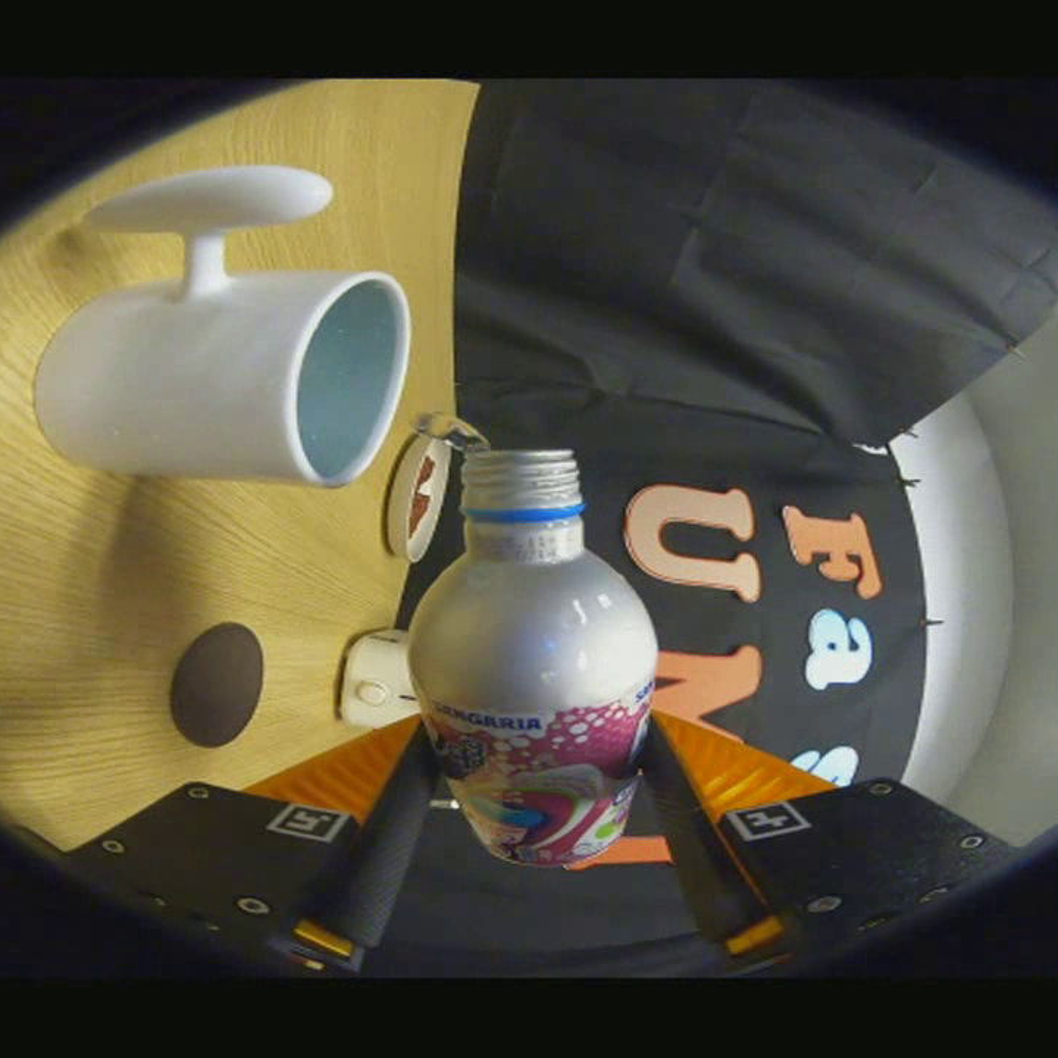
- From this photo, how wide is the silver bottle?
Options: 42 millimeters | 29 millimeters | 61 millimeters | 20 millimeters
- 61 millimeters
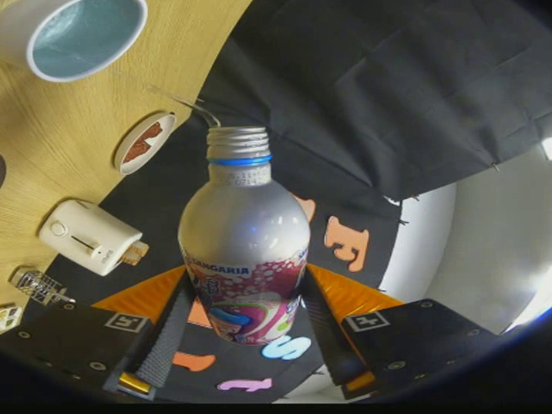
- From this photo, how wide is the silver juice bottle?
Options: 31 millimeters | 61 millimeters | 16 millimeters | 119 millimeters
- 61 millimeters
